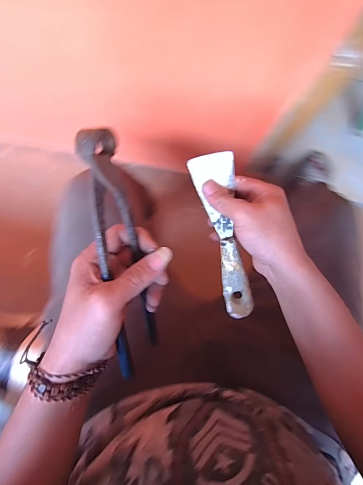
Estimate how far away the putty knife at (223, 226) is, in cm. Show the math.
Edges: (211, 153), (235, 319)
Actual size across the line of sight ≈ 18.1 cm
Apparent size = √((235 − 211)² + (319 − 153)²) = 168 px
Focal length ≈ 300 px
Distance = focal length × actual size / apparent size = 300 × 18.1 / 168 = 32.3 cm
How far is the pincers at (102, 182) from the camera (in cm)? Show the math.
Edges: (83, 129), (132, 371)
Actual size across the line of sight ≈ 21.5 cm
Apparent size = √((132 − 83)² + (371 − 129)²) = 247 px
Distance = focal length × actual size / apparent size = 300 × 21.5 / 247 = 26.1 cm
